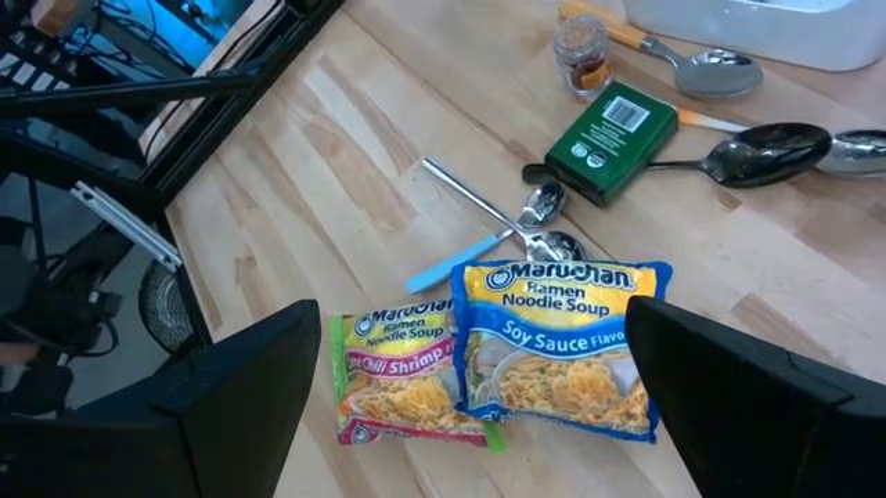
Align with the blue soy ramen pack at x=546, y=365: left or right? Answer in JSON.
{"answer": "right"}

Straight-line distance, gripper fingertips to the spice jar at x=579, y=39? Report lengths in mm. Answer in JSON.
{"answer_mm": 303}

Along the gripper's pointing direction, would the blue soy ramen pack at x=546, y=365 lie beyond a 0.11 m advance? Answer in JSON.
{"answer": true}

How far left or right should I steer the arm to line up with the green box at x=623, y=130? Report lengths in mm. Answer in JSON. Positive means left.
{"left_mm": -122}

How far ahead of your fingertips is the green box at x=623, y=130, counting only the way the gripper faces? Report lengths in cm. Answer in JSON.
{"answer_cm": 24.1}

